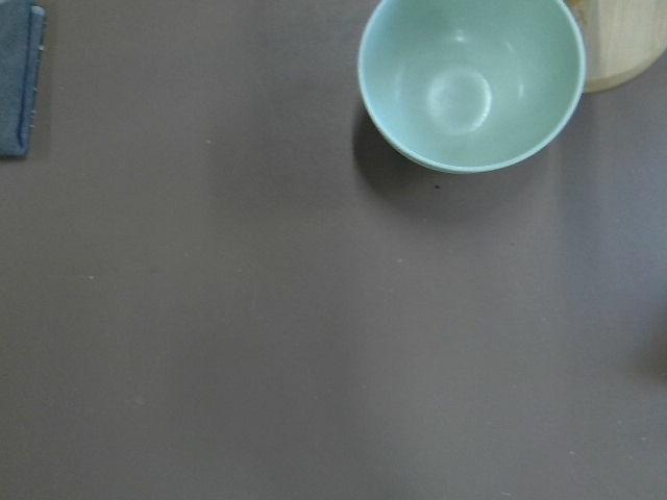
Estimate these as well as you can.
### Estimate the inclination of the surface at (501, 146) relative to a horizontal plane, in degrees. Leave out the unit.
59

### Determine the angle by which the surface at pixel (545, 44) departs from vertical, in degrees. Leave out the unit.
31

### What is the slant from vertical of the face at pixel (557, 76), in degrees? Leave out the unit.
29

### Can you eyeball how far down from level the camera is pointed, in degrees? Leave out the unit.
84

